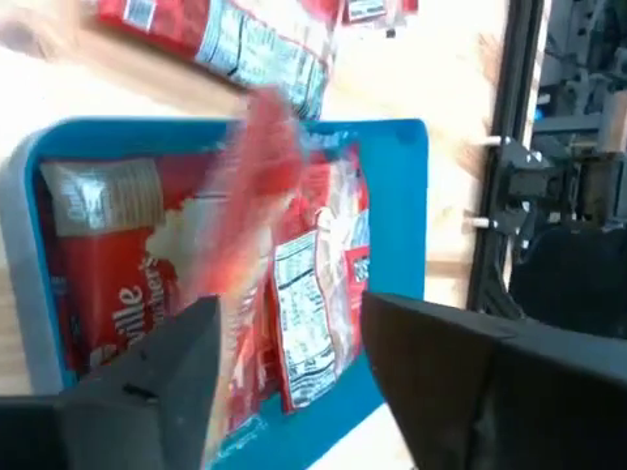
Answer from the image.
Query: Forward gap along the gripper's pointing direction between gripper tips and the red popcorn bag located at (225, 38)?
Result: Approximately 4.8 in.
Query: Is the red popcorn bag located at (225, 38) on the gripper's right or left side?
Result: Should be left.
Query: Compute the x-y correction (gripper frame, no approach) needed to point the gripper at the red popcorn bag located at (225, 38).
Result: You'd move 0.9 in left and 3.0 in up.
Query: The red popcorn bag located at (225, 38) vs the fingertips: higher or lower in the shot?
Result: The red popcorn bag located at (225, 38) is higher in the shot.
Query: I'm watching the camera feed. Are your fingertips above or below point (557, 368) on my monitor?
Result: The fingertips appear above point (557, 368) in the image.
